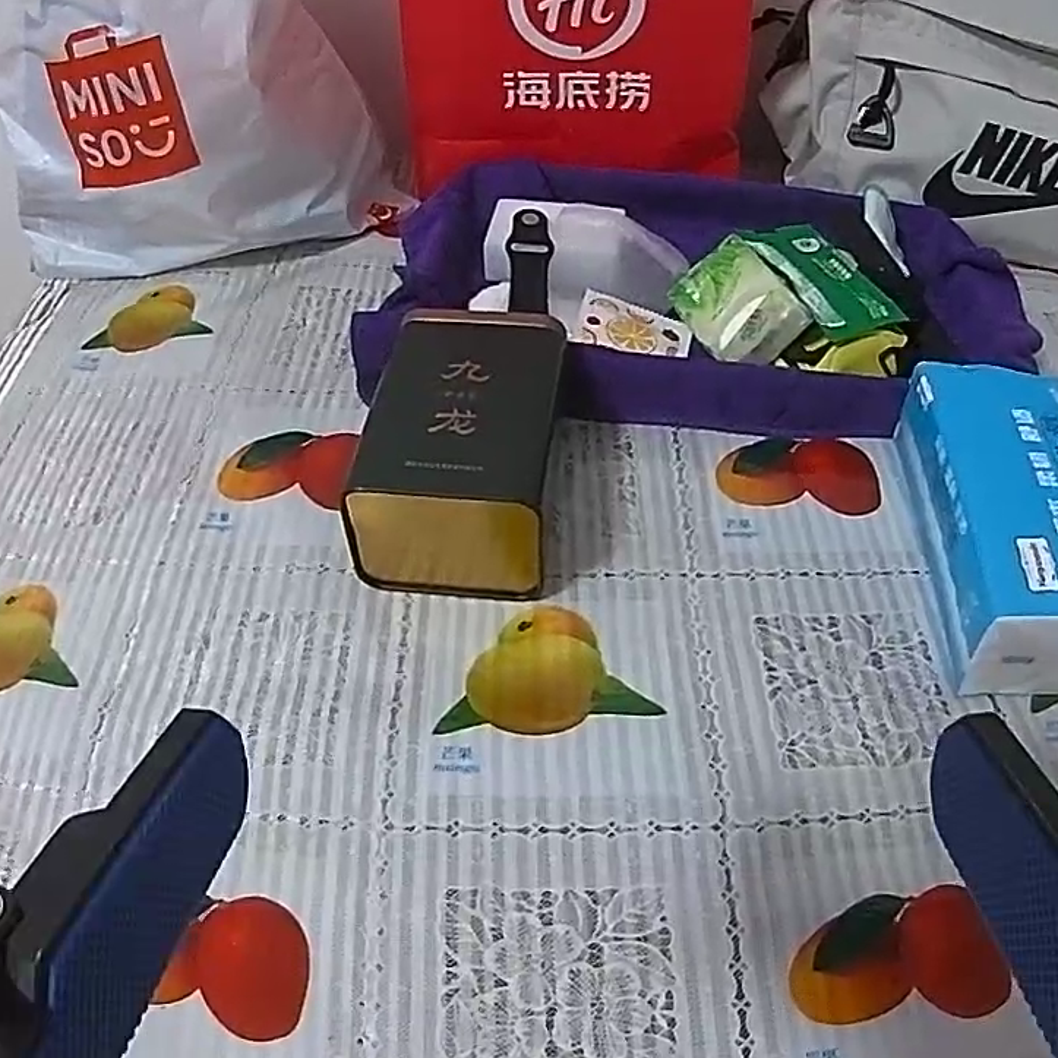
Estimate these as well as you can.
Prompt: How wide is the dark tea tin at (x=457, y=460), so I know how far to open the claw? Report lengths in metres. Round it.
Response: Roughly 0.08m.

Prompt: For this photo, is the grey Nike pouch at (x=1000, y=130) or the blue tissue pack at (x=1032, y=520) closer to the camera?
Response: The blue tissue pack, by the look of it.

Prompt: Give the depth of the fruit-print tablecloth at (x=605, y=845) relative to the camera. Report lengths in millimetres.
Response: About 302mm.

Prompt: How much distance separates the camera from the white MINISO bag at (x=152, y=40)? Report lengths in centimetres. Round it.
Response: Somewhere near 41cm.

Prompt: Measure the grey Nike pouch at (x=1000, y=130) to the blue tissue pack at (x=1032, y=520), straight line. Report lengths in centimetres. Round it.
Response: Looks like 34cm.

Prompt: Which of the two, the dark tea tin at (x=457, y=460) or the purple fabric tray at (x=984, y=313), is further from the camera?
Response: The purple fabric tray is more distant.

